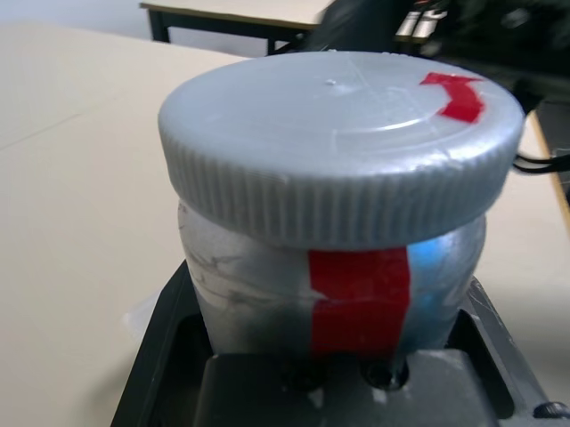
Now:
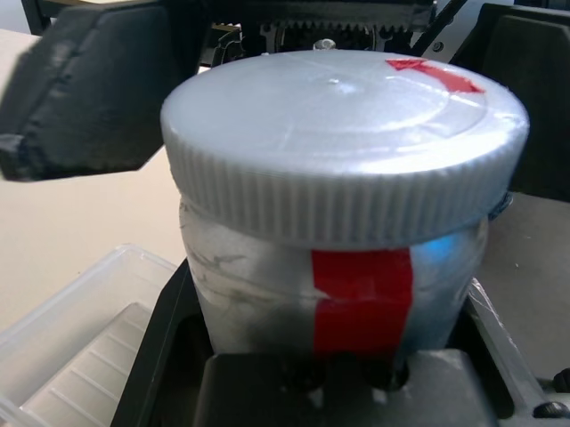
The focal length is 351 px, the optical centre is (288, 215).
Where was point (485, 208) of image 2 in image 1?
on the gripper
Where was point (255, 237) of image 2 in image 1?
moved
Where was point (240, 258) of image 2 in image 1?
moved
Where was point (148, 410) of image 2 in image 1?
on the gripper
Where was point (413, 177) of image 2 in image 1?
moved
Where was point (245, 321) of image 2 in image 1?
on the gripper
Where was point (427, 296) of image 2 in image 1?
on the gripper
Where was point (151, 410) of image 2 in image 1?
on the gripper
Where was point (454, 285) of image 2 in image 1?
on the gripper
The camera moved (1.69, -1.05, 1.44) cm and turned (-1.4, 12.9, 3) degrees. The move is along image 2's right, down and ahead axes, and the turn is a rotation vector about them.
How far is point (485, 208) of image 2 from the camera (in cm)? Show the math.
Same point in image 1: it moves with the camera, so can't triangulate
Estimated depth ≈ 5.6 cm
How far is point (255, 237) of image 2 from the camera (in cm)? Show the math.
Same point in image 1: it moved, so can't triangulate
Estimated depth ≈ 5.6 cm
